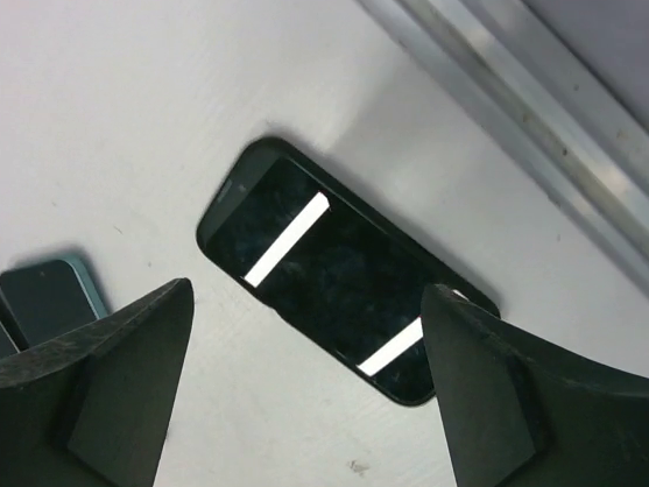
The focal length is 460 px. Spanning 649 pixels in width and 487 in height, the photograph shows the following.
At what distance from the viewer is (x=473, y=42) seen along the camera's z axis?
0.193 metres

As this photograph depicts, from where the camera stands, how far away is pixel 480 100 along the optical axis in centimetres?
19.7

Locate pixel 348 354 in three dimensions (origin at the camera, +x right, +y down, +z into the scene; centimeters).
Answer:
(1.3, 5.8, 24.3)

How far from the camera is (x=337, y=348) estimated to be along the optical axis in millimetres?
243

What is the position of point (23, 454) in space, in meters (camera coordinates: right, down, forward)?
(-0.042, 0.029, 0.063)

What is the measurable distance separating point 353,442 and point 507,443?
20.4 centimetres

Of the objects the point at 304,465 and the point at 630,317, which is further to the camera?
the point at 304,465

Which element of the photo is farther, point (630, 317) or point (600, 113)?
point (630, 317)

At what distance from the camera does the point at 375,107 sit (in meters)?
0.207

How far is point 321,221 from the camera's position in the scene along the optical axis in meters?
0.223

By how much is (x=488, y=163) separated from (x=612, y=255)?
0.069 metres

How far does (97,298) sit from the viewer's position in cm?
27.9

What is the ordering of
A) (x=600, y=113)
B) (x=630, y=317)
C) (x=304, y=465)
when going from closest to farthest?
(x=600, y=113) → (x=630, y=317) → (x=304, y=465)

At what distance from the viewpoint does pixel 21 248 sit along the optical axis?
0.285m

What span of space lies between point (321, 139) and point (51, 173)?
16.2 cm

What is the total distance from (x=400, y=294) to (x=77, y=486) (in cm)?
16.7

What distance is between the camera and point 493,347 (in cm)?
9.2

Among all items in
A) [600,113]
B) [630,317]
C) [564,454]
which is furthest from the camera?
[630,317]

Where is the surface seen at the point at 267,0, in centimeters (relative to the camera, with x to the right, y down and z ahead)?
(-2.6, -10.9, 20.1)

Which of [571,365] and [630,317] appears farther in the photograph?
[630,317]

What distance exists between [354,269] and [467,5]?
0.127 meters

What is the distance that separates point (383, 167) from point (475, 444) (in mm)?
138

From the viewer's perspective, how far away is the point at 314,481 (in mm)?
291
